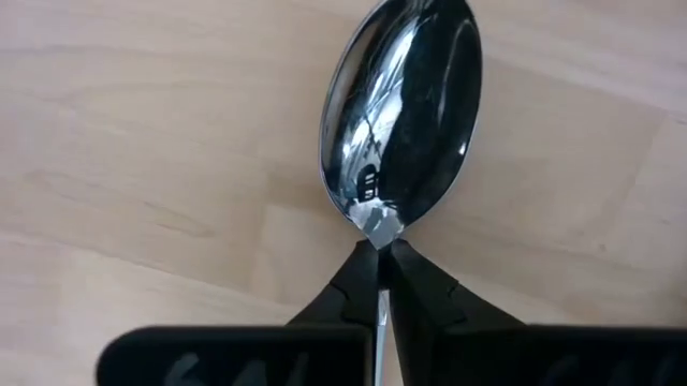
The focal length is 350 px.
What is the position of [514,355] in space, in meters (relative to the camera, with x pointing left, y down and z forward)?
(-0.018, 0.017, 0.037)

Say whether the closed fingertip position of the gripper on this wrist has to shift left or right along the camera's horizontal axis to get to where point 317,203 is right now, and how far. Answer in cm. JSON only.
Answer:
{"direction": "left", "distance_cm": 1.9}

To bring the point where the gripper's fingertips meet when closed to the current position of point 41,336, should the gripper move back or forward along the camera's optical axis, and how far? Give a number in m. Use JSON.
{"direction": "forward", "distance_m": 0.021}

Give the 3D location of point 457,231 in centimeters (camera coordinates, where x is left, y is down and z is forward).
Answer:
(-3.6, 1.1, 11.0)

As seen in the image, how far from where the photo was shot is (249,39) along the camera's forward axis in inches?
4.00

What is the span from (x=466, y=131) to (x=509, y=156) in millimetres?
17

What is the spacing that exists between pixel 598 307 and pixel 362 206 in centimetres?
8.5

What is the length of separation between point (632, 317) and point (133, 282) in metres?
0.170

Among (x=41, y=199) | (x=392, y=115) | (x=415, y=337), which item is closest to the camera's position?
(x=415, y=337)

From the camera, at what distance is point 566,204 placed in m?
0.106

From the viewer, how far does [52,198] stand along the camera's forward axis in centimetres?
11.7

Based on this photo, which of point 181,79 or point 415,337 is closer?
point 415,337

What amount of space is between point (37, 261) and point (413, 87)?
0.470 feet

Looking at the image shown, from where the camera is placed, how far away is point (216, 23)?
0.332ft

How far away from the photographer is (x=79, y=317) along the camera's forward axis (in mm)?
127

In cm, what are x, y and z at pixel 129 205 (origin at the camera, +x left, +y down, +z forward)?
(7.3, 0.3, 11.6)

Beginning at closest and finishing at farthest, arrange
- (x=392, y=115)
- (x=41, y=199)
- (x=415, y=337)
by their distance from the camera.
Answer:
1. (x=415, y=337)
2. (x=392, y=115)
3. (x=41, y=199)

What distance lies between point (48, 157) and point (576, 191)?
17.0 centimetres

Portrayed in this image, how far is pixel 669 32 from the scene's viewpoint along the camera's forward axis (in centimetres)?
9.3

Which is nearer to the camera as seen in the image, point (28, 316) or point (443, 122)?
point (443, 122)

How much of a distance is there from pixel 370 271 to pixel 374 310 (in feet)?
0.055

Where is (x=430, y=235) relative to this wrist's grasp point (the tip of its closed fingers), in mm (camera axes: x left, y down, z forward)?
(-17, -6, 2)

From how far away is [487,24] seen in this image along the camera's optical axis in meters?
0.096

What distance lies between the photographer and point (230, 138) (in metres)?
0.109

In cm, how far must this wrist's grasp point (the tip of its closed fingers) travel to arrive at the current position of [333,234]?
1.6

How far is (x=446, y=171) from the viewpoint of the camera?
101 mm
